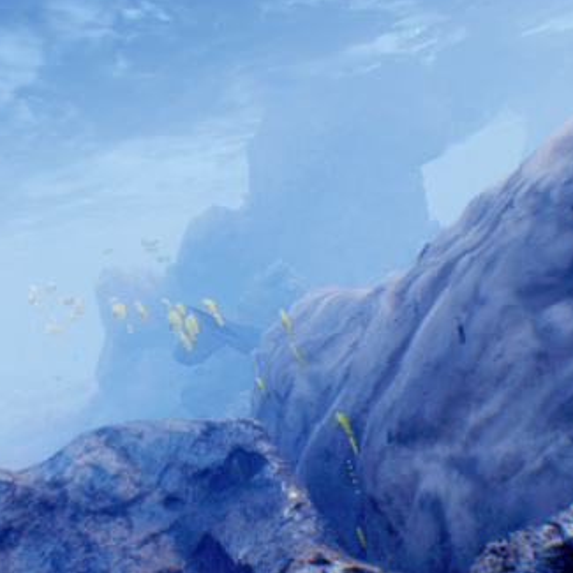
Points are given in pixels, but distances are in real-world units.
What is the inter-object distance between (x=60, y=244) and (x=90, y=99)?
4206 cm

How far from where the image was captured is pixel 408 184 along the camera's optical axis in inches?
1119

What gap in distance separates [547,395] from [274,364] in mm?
5591

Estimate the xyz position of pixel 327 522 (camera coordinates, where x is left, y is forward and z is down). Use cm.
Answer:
(-34, 493, 211)

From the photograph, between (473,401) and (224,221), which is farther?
(224,221)

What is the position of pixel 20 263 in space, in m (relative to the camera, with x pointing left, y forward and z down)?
(33.37, 67.55, -2.77)

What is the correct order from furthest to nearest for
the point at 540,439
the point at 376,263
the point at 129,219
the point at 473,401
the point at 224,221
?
1. the point at 129,219
2. the point at 376,263
3. the point at 224,221
4. the point at 473,401
5. the point at 540,439

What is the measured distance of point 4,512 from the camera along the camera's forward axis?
4.69 meters

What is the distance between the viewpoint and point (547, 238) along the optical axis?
4347mm

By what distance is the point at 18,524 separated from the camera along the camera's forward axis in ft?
15.4

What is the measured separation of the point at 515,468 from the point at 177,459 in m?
3.59

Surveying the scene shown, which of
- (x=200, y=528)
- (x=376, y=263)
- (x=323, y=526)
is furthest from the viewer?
(x=376, y=263)

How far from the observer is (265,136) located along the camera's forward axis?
27008 mm

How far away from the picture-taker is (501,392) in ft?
12.8

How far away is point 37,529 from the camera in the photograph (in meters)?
4.76

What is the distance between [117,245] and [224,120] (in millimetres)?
51752

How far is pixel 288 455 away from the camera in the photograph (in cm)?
799

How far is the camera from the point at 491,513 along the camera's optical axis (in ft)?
11.1

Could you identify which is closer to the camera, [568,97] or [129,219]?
[568,97]

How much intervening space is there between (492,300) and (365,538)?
2.35 m

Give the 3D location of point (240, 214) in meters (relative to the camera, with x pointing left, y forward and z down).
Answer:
(2.24, 26.19, -3.23)

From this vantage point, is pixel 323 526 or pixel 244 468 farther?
pixel 244 468

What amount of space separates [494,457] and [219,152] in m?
34.5
